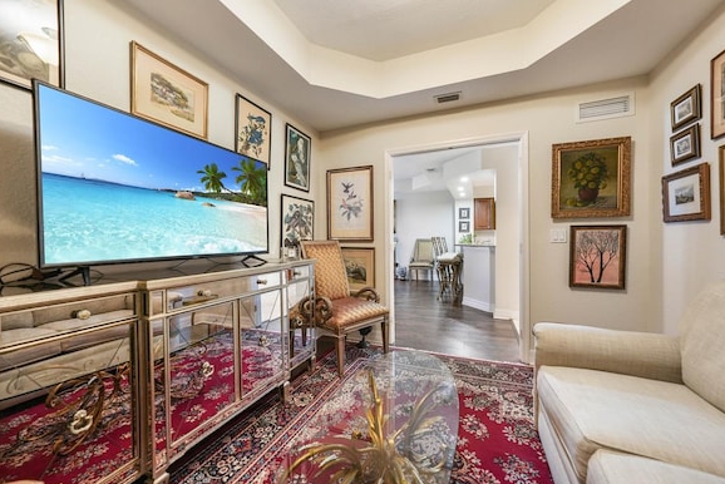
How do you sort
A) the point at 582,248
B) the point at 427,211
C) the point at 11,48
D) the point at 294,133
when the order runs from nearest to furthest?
the point at 11,48 < the point at 582,248 < the point at 294,133 < the point at 427,211

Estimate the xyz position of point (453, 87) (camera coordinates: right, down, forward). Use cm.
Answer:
(81, -138, 237)

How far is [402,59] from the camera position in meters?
2.47

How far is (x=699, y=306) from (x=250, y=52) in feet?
9.84

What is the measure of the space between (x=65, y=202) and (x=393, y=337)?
2845 mm

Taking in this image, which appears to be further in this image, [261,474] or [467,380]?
[467,380]

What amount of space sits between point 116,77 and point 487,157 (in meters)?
4.22

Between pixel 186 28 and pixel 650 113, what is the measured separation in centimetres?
350

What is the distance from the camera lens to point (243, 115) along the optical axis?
2283 mm

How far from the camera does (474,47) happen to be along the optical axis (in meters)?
2.23

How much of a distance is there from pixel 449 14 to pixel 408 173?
4493mm

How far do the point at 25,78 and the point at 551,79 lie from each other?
10.9ft

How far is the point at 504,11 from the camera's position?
76.3 inches

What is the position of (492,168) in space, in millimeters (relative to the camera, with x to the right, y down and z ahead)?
(2009, -1143, 4124)

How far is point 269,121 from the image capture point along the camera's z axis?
255 centimetres

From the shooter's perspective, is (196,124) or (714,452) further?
(196,124)

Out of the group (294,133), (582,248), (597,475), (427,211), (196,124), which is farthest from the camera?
(427,211)

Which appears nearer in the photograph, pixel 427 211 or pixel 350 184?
pixel 350 184

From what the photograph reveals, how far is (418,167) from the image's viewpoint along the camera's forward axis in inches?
228

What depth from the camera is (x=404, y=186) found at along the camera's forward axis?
7.32 meters

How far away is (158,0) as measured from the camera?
151cm

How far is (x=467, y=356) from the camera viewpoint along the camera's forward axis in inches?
104

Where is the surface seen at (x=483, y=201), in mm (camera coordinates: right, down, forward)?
(2533, -864, 5591)
